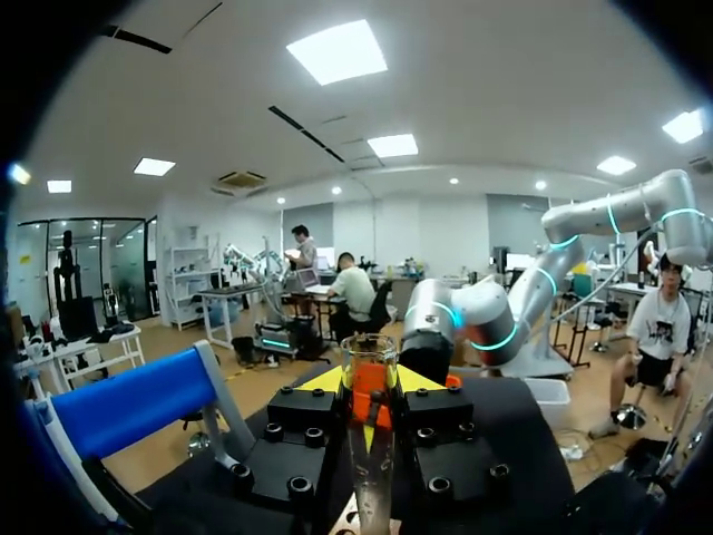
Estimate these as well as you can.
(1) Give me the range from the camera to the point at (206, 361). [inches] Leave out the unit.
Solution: 9.0
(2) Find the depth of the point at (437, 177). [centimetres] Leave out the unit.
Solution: 398.5
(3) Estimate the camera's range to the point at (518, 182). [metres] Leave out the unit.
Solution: 3.647
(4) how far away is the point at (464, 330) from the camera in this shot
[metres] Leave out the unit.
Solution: 0.420
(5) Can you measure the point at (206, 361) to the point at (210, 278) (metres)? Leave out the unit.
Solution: 5.016
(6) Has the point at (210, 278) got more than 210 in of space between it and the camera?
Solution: no
